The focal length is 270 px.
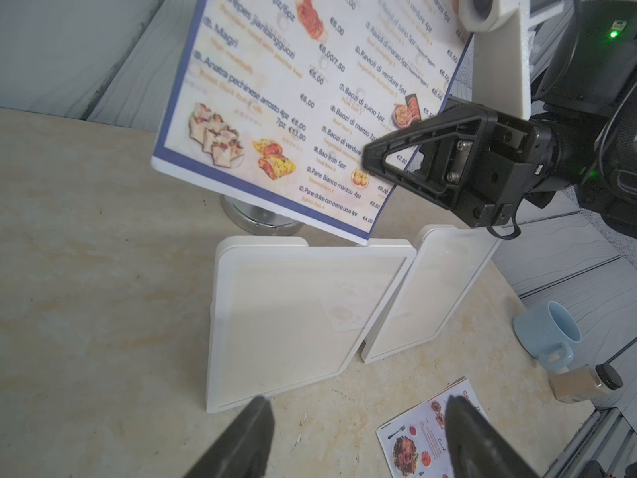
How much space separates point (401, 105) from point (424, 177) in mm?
53

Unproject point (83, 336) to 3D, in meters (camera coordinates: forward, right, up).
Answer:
(0.299, -0.237, -0.094)

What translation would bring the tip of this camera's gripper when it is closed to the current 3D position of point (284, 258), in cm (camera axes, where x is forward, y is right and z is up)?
(9.9, -3.4, 4.2)

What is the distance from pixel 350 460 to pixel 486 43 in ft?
1.294

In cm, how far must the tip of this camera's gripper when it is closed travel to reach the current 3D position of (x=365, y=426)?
29.7

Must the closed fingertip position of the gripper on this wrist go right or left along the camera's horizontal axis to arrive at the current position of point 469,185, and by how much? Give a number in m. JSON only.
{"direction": "right", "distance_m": 0.097}

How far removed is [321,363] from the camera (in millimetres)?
311

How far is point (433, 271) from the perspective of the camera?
308 millimetres

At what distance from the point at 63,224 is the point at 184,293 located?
15.9cm

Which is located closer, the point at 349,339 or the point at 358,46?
the point at 358,46

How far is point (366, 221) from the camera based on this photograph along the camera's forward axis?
19.9 centimetres

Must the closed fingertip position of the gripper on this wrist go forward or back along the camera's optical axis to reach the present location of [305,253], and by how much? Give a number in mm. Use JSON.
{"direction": "forward", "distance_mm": 103}

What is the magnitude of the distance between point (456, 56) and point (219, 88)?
0.148m

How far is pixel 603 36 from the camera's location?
156mm

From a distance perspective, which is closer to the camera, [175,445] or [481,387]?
[175,445]

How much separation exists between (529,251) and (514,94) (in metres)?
0.688

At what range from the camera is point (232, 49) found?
0.129 meters

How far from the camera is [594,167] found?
18.4cm

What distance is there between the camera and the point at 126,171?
1.452 feet

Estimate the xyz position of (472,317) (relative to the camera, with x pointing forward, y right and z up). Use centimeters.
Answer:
(52.5, 32.9, -15.7)

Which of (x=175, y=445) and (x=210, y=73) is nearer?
(x=210, y=73)

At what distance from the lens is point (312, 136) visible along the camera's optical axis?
0.159 meters

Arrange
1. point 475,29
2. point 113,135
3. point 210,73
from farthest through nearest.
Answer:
1. point 113,135
2. point 475,29
3. point 210,73

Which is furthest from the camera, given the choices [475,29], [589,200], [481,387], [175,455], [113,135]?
[113,135]

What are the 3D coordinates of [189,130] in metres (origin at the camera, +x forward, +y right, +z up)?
(0.134, -0.058, 0.046)

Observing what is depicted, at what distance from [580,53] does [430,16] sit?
0.361 feet

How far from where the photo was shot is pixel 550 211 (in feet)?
2.052
